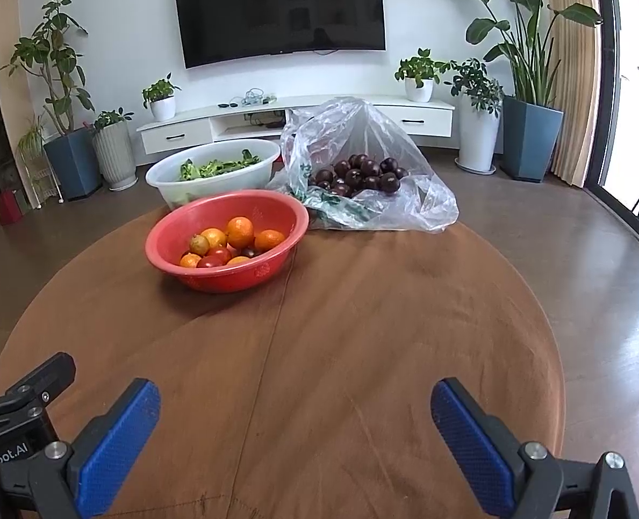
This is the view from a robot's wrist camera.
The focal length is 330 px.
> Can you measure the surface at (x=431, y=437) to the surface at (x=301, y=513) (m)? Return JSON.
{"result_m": 0.110}
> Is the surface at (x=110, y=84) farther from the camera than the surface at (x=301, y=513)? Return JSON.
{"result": true}
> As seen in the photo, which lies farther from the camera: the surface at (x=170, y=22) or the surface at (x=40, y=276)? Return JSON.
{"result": "surface at (x=170, y=22)"}
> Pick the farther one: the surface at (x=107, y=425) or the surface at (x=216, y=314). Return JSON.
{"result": "surface at (x=216, y=314)"}
